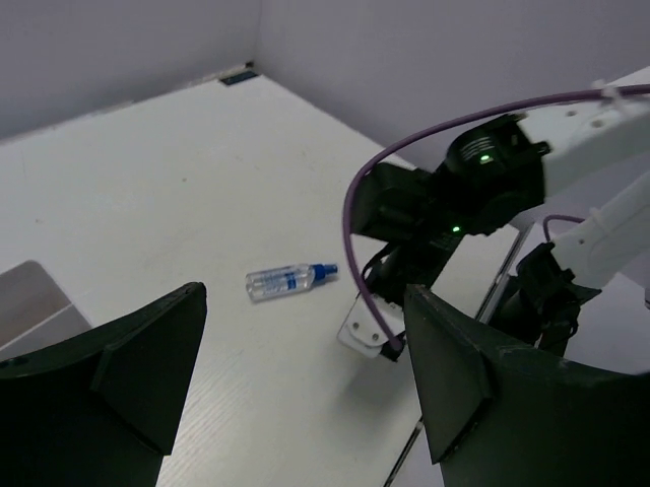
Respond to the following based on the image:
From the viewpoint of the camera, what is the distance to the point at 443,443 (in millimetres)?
102

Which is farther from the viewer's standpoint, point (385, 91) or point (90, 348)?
point (385, 91)

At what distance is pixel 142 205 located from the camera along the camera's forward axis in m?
0.580

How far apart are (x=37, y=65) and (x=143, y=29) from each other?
0.192 meters

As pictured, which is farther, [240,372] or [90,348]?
[240,372]

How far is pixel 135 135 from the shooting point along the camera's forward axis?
67.9cm

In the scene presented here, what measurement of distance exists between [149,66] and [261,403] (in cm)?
66.7

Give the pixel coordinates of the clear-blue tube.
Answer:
(289,281)

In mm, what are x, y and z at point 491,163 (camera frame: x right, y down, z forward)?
(145, -70, 330)

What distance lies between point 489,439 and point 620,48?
731 millimetres

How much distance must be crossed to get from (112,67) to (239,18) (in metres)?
0.316

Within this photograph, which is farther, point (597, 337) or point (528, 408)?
point (597, 337)

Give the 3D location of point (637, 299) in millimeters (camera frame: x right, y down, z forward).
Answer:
(571, 93, 703)

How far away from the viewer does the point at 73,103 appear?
26.87 inches

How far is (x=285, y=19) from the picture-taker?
883 millimetres

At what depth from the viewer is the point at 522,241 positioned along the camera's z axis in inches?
29.09

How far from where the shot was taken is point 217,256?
55.2cm

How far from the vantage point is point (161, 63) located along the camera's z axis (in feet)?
2.558
